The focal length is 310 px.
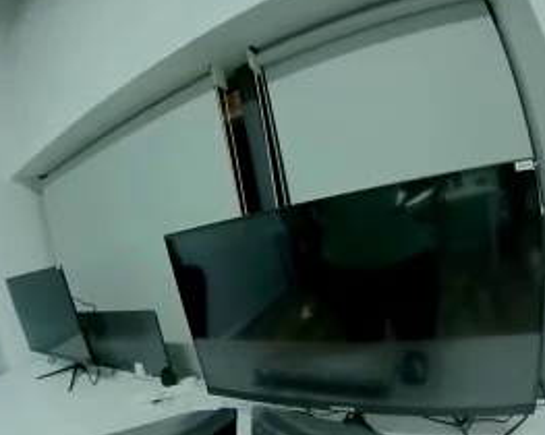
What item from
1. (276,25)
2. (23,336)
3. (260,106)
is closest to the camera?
(276,25)

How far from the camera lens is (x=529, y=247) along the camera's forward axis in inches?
13.15

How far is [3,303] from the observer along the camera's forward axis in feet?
4.053

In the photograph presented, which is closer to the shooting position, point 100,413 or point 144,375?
point 100,413

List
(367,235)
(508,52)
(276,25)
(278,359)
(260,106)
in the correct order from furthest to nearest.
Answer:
(260,106) → (276,25) → (508,52) → (278,359) → (367,235)

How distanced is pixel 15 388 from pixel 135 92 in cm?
127.8

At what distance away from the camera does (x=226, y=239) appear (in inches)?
20.73

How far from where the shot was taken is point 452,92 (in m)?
0.758

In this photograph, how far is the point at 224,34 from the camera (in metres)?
0.858

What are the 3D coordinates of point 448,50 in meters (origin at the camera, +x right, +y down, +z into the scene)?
(0.470, -0.453, 0.755)

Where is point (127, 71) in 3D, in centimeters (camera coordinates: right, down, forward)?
(-48.0, -50.9, 97.3)

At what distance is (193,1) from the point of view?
850 millimetres

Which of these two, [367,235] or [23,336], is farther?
[23,336]

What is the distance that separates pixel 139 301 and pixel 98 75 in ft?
2.971

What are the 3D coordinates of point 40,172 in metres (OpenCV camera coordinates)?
(-1.261, -0.279, 1.475)

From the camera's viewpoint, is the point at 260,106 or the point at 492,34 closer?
the point at 492,34

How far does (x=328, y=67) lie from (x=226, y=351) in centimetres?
81.5

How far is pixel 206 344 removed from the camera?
23.13 inches

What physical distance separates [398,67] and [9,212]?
187.3cm

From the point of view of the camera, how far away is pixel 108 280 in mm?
1278

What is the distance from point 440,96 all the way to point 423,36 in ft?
0.585

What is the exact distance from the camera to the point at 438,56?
0.768m

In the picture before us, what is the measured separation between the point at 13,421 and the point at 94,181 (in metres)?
1.020
